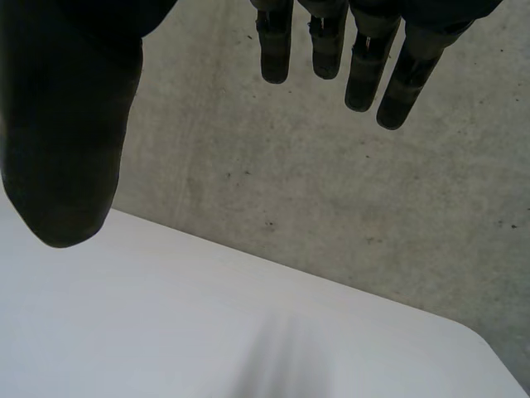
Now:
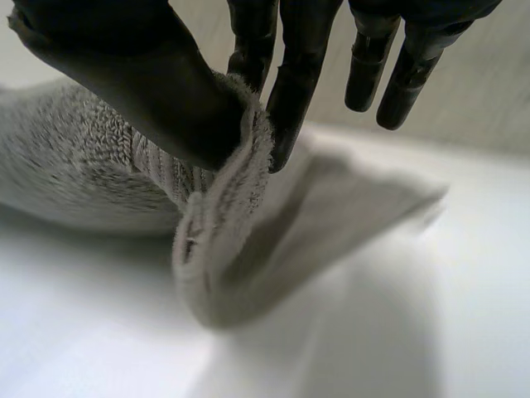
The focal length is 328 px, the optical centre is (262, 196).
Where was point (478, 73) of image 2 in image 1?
[332, 221]
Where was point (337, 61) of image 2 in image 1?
[224, 189]
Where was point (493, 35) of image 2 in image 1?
[342, 196]
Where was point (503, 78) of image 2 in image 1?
[349, 229]
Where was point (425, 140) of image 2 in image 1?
[292, 268]
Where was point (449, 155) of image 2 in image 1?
[307, 289]
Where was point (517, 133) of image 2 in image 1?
[359, 273]
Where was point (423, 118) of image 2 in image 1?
[291, 250]
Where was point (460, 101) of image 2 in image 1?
[320, 241]
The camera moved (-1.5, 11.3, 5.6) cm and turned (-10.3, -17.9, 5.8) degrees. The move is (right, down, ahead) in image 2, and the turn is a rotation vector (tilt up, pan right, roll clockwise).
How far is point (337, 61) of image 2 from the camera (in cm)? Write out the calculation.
In image 1: (224, 189)
Lens distortion: small
Without the rotation = (224, 189) rotated by (10.3, 17.9, -5.8) degrees = (324, 127)
Parallax in y = 127 - 61 = 66 px
Pixels from centre = 127 - 196 = -69 px
Depth = (focal length * move down - pixels from centre * move ahead) / parallax = (328 * 11.3 - (-69) * 5.6) / 66 = (3706.4 - (-386.4)) / 66 = 4092.8 / 66 = 62.0 cm
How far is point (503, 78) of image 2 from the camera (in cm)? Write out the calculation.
In image 1: (349, 229)
Lens distortion: small
Without the rotation = (349, 229) rotated by (10.3, 17.9, -5.8) degrees = (473, 154)
Parallax in y = 154 - 78 = 76 px
Pixels from centre = 154 - 196 = -42 px
Depth = (focal length * move down - pixels from centre * move ahead) / parallax = (328 * 11.3 - (-42) * 5.6) / 76 = (3706.4 - (-235.2)) / 76 = 3941.6 / 76 = 51.9 cm
